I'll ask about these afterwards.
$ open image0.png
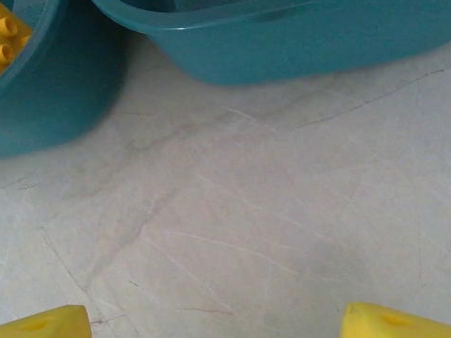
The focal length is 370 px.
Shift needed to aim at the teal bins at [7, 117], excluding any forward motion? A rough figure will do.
left 79 millimetres and up 33 millimetres
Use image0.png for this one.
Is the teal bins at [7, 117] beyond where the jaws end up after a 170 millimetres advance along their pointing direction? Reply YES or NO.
NO
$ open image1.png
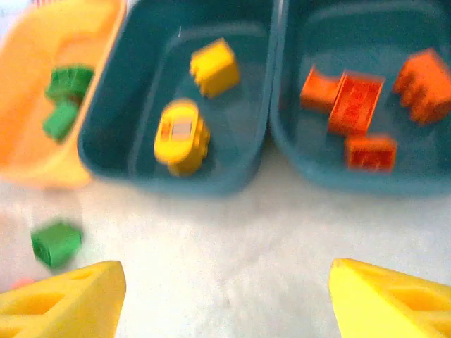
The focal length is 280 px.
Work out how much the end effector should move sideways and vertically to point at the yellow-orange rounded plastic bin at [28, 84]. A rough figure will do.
left 256 millimetres and up 14 millimetres
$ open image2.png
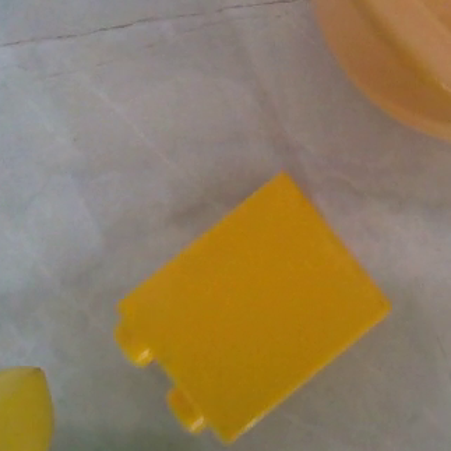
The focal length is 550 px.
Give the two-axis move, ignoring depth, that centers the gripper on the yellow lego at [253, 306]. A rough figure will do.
left 2 millimetres and up 11 millimetres
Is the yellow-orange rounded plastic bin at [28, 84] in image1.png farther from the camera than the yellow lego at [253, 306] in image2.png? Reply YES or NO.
YES
